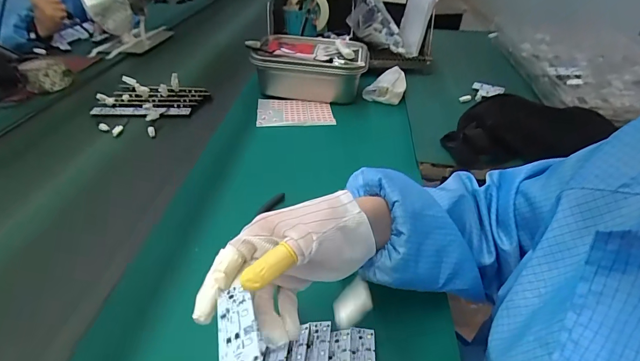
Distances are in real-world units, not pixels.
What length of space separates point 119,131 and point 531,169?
65.9cm

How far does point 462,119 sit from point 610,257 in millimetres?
448

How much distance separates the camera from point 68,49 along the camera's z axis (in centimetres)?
100.1

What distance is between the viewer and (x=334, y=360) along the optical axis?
319 mm

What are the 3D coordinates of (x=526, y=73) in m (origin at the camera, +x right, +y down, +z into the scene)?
(0.514, -0.267, 0.867)

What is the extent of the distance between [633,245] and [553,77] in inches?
27.31

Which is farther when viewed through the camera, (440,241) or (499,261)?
(499,261)

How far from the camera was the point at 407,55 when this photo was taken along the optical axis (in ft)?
2.872

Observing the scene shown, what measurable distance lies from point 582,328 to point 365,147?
529 mm

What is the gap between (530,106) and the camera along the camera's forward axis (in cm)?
57.8

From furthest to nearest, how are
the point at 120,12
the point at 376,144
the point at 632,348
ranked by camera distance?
the point at 120,12 > the point at 376,144 > the point at 632,348

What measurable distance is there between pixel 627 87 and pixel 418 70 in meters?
0.420

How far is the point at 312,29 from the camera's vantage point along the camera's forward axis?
928mm

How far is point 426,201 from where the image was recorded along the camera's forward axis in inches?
12.99

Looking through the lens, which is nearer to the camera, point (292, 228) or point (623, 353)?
point (623, 353)

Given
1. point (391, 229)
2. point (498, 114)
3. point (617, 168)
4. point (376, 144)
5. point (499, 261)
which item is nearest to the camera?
point (617, 168)

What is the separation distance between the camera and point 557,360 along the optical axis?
0.197 meters

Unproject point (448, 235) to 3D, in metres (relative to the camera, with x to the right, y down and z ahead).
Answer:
(0.125, 0.053, 0.337)

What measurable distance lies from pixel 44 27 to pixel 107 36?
0.504 feet

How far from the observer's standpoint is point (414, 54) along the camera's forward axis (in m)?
0.879

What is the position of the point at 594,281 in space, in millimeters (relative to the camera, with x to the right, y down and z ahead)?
(153, 56, 195)

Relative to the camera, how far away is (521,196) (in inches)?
14.01

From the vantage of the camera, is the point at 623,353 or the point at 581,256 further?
the point at 581,256
